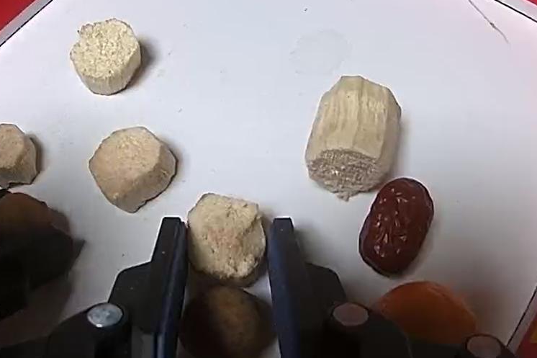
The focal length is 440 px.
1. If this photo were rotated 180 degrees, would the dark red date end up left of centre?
yes
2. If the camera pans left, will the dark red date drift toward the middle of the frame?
no
